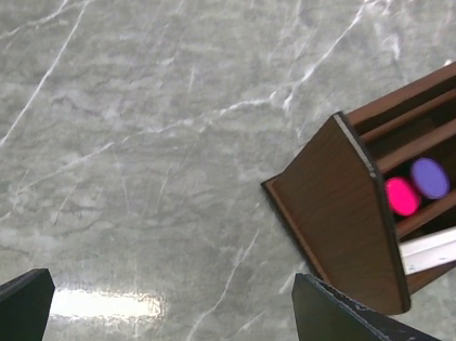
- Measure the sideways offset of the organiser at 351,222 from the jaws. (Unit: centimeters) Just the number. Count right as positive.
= +11.4
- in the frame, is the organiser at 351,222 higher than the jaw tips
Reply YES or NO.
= YES
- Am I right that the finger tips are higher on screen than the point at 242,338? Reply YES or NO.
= YES
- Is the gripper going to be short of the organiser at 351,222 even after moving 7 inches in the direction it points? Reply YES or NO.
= NO
